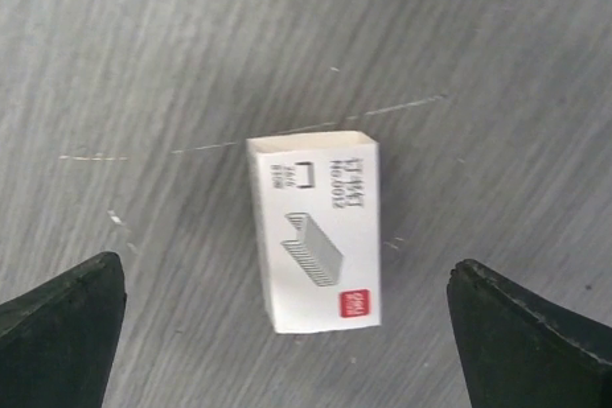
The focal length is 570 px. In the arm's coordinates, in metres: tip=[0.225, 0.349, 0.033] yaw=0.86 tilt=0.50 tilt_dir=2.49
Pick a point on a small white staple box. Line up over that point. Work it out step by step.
Small white staple box: pixel (315, 233)
Spot straight below the gripper: (285, 260)
Gap right in the image ≈ 0.008 m
Gap up in the image ≈ 0.008 m
Image right, in the arm's axes = (cos(yaw), sin(yaw)) = (cos(0.86), sin(0.86)) = (0.652, 0.758)
Image up, in the arm's axes = (-sin(yaw), cos(yaw)) = (-0.758, 0.652)
Move = gap right × image right + gap up × image up = 0.008 × (0.652, 0.758) + 0.008 × (-0.758, 0.652) = (-0.001, 0.011) m
New position = tip + move = (0.225, 0.349) + (-0.001, 0.011) = (0.224, 0.360) m
Distance to move = √((-0.001)² + 0.011²) = 0.011 m
Lined up before moving (within 0.02 m)? 0.011 < 0.02, so yes
